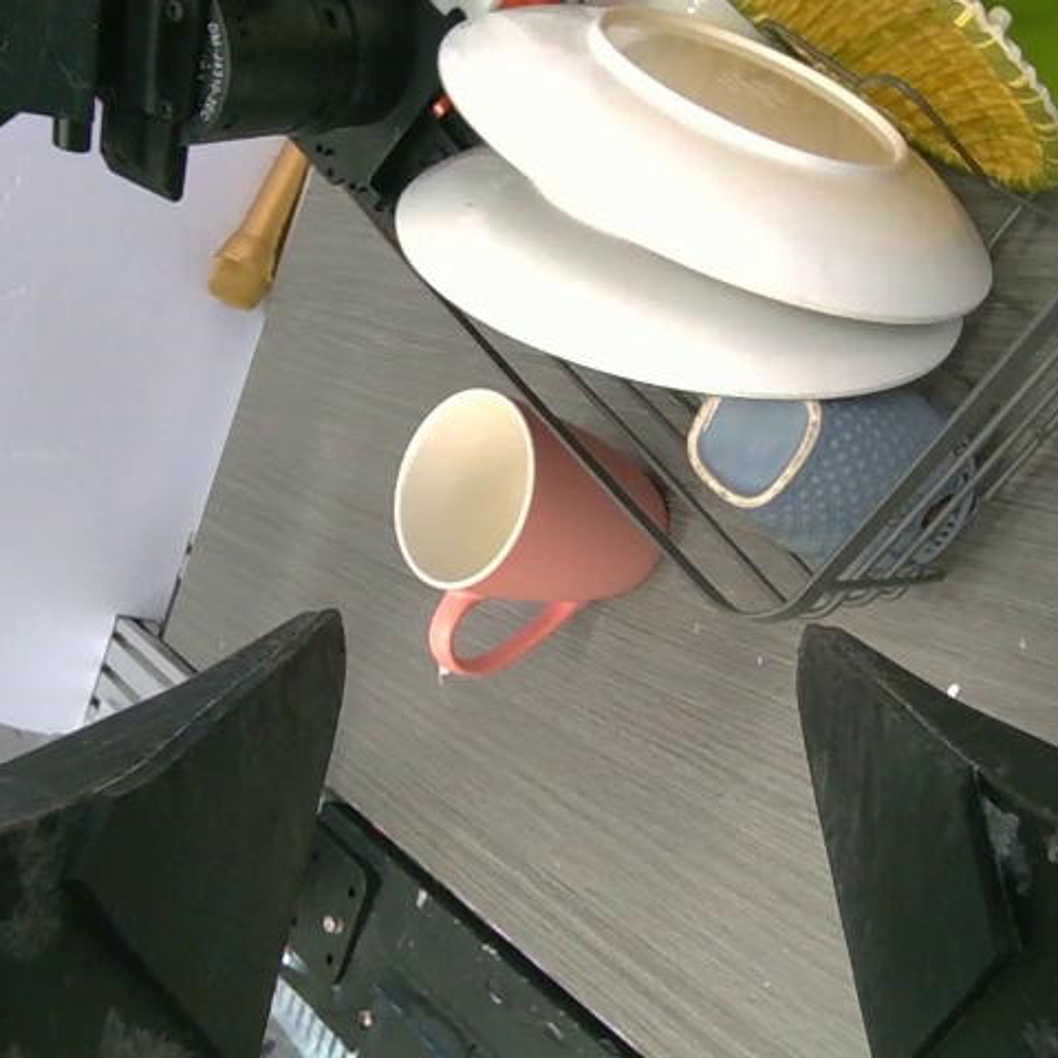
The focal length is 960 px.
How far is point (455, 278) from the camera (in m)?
0.270
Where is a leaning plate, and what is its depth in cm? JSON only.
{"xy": [594, 296], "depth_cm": 25.7}
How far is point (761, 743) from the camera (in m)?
0.389
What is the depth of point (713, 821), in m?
0.396
